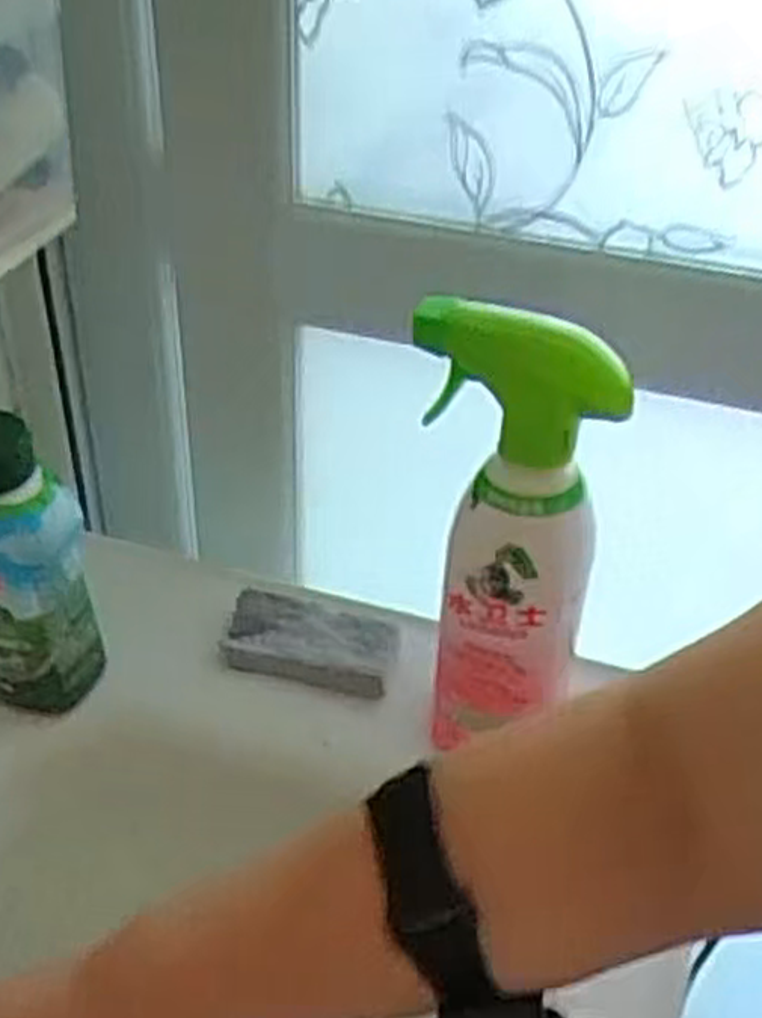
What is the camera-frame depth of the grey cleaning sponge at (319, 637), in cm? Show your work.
Edges: (228, 621), (396, 661)
True size across the line of sight ≈ 9.8 cm
Size in the image = sqrt((396 - 228)^2 + (661 - 621)^2) = 173 px
Focal length ≈ 1140 px
Depth = focal length * true size / size in the image = 1140 * 9.8 / 173 = 64.6 cm
